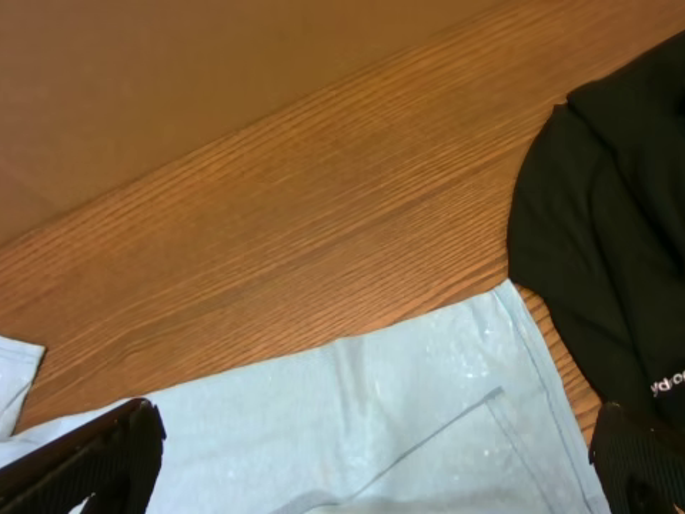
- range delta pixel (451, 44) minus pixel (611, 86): 0.07 metres
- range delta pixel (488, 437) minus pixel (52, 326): -0.10 metres
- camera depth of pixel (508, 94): 0.44 metres
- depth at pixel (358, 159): 0.44 metres
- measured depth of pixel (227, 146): 0.47 metres
